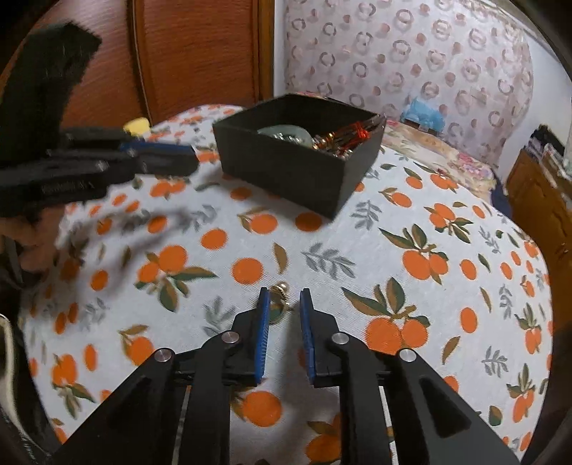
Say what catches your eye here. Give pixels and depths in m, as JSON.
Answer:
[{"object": "pearl", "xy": [278, 302], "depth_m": 0.132}]

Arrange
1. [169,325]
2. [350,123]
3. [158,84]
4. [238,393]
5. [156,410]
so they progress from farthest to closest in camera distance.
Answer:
[158,84]
[350,123]
[169,325]
[238,393]
[156,410]

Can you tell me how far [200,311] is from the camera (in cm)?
12.8

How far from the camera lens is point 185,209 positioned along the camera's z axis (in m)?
0.18

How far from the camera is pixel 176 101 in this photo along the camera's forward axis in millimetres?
747

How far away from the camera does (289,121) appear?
0.842ft

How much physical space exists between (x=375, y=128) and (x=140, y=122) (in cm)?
70.0

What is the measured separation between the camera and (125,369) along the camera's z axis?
9.6 cm

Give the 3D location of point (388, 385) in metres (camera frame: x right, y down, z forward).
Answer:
(0.037, 0.052, 0.060)

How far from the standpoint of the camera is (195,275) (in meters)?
0.14

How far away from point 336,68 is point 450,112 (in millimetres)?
1100

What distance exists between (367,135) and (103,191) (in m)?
0.18

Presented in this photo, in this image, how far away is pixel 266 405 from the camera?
9.4 centimetres

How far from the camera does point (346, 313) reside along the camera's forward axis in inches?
5.02

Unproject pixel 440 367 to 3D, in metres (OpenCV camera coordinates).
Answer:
(0.100, 0.082, 0.098)

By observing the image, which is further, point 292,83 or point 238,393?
point 292,83

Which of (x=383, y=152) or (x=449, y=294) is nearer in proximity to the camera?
(x=449, y=294)

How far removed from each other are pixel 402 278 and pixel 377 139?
13.1cm
